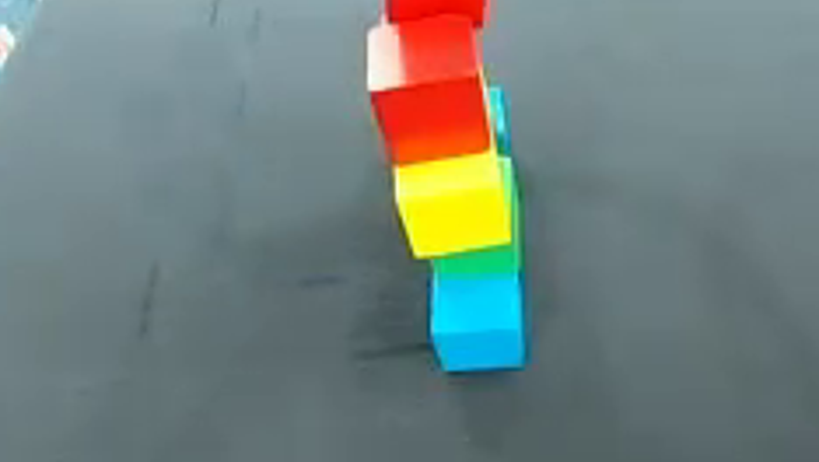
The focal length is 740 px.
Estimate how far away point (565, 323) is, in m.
0.284
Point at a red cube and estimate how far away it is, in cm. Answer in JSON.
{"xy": [428, 85], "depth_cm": 18.8}
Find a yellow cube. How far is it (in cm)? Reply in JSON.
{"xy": [449, 201], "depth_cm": 21.0}
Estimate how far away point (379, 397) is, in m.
0.277
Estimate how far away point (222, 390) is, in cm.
28.6
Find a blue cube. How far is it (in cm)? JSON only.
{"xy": [474, 306], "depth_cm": 25.5}
